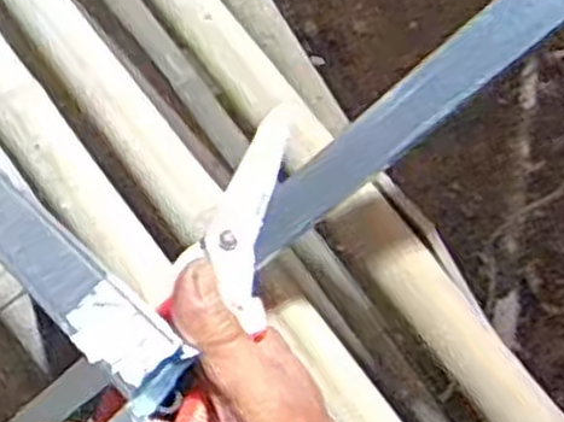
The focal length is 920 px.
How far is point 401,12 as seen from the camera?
8.587 feet

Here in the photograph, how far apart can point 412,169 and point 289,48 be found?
156.2 centimetres

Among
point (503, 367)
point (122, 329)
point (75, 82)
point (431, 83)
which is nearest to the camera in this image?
point (122, 329)

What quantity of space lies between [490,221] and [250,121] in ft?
5.675

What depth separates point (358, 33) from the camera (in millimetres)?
2673

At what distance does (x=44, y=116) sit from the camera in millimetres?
828

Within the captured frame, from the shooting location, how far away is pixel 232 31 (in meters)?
0.852

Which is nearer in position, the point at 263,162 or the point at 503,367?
the point at 263,162

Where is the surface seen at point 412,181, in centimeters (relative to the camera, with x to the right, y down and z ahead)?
(35.2, -8.0, 248.2)

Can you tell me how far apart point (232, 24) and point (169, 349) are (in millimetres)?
561

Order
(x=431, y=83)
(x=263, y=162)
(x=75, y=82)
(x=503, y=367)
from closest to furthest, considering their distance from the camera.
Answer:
(x=263, y=162) → (x=431, y=83) → (x=503, y=367) → (x=75, y=82)

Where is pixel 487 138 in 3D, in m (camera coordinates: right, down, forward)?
(0.549, -0.195, 2.456)

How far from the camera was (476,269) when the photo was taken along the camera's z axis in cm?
247.2

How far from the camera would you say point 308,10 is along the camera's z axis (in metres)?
2.676

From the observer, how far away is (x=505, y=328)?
2.502 meters

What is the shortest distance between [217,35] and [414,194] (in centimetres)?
170.4

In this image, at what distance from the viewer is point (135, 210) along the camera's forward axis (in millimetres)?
811

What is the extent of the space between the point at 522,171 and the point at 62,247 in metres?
2.226

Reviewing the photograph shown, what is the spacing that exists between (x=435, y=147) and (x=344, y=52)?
46.1 cm

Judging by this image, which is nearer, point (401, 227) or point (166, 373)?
point (166, 373)

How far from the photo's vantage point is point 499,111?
8.083 feet

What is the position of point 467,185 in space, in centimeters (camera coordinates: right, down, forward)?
(49.8, -7.0, 246.1)

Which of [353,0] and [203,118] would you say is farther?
[353,0]
